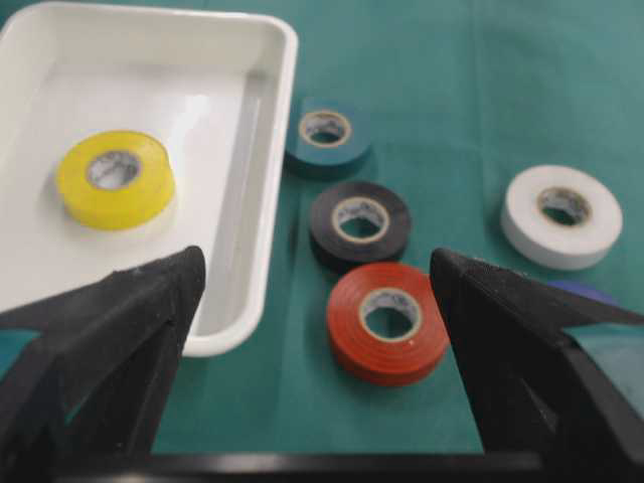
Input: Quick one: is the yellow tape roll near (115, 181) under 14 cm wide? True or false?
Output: True
